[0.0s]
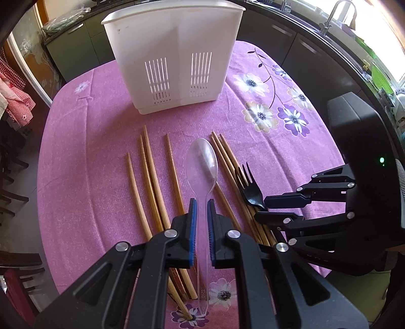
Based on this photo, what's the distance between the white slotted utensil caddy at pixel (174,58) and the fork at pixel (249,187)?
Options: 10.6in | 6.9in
6.9in

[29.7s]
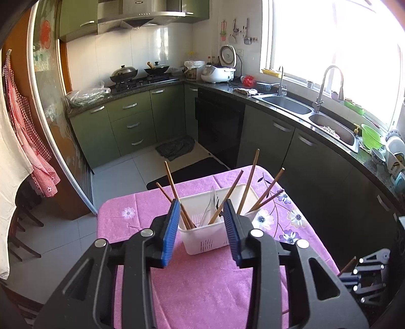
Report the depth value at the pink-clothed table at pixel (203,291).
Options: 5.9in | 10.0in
10.0in

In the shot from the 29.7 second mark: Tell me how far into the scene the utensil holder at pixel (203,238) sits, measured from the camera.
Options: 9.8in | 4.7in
9.8in

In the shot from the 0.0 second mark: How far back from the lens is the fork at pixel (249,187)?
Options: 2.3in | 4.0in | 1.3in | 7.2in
7.2in

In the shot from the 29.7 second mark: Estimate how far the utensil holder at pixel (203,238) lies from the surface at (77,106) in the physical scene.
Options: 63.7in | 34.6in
63.7in

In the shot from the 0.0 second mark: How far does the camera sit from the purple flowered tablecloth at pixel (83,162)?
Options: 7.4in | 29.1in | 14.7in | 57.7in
7.4in

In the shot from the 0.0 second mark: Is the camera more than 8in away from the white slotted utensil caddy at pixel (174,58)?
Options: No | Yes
No

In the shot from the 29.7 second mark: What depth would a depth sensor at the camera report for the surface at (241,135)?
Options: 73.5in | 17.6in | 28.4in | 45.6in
45.6in

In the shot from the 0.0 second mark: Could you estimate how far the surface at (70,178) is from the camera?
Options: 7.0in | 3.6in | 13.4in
7.0in

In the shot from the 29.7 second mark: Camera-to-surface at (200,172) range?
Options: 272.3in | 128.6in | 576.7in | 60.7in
60.7in

